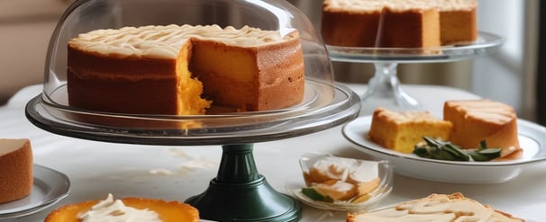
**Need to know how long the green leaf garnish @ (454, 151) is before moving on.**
About 0.09 m.

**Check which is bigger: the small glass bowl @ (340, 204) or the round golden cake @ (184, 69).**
The round golden cake.

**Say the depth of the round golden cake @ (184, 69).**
About 1.26 m.

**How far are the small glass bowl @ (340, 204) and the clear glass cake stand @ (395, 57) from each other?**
About 0.38 m.

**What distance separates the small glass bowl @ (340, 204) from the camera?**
About 1.28 m.

